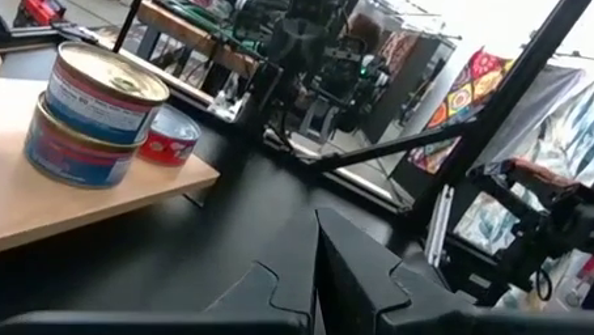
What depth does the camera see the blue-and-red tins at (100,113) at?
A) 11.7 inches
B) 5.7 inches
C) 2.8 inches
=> A
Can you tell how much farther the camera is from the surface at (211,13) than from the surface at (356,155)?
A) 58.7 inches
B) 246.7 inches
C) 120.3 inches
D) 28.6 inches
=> A
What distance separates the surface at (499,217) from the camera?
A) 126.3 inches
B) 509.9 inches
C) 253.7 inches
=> A
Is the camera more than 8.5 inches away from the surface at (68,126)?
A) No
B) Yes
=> B
